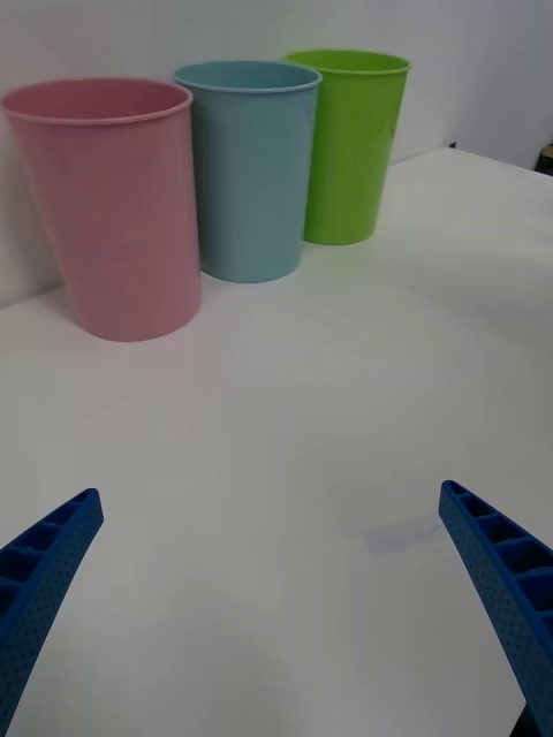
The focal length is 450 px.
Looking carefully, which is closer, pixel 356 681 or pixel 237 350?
pixel 356 681

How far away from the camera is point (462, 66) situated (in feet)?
2.946

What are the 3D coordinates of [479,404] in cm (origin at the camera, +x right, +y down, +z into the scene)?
(19.3, 3.2, 42.5)

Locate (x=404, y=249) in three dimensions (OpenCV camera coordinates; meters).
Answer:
(0.193, -0.181, 0.670)

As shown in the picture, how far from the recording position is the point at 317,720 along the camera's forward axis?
0.245 m

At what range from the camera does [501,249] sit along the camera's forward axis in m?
0.667

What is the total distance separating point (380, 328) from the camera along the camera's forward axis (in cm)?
51.8

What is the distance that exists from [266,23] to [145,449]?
0.548 m

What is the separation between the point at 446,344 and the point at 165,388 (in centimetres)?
30.3

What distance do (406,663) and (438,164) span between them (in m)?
0.950

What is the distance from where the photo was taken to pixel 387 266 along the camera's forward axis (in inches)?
24.84

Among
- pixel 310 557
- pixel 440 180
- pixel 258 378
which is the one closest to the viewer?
pixel 310 557

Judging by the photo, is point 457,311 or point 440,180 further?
point 440,180

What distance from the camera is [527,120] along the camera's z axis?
4.020 ft

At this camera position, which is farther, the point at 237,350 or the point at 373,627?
the point at 237,350

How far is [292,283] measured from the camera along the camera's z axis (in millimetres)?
595

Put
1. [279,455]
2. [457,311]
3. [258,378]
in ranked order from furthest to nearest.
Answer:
1. [457,311]
2. [258,378]
3. [279,455]

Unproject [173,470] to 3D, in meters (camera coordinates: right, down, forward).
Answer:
(-0.083, 0.081, 0.369)

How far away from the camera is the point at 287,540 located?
1.058 ft

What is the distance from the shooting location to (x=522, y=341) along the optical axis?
0.498 meters

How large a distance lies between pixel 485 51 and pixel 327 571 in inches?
42.64

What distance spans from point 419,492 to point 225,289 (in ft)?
1.150
